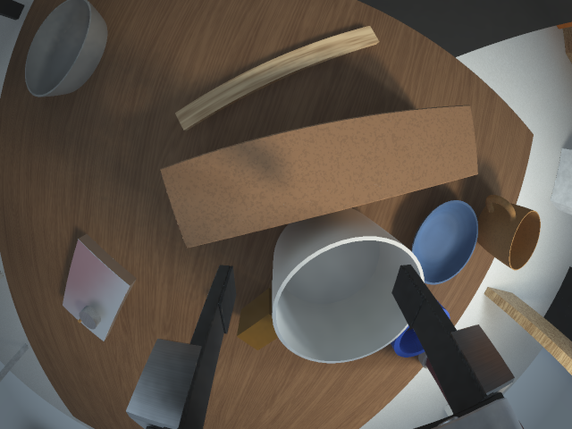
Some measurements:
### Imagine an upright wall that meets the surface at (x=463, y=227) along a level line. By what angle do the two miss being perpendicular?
Around 39°.

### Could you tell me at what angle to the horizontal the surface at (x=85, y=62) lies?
Around 81°.

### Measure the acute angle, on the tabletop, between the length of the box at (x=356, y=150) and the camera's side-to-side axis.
Around 14°.

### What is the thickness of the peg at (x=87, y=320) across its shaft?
Around 34 mm.

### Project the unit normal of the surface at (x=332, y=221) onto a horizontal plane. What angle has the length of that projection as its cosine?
Around 1°.

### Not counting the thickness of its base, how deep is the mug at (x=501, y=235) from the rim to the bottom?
Around 71 mm.

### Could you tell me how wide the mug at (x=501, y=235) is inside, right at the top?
Around 83 mm.

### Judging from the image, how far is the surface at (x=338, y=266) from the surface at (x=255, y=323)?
Around 114 mm.

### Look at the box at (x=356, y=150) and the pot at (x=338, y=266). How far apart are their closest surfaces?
Around 16 mm.

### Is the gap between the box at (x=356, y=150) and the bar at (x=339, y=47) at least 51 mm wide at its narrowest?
No.

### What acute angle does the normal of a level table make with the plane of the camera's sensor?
Around 74°.

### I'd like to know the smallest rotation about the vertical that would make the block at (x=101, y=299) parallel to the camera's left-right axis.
Around 50°.

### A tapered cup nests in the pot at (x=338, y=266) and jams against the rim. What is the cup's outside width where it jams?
Around 127 mm.

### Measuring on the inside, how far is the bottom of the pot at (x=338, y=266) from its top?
Around 94 mm.

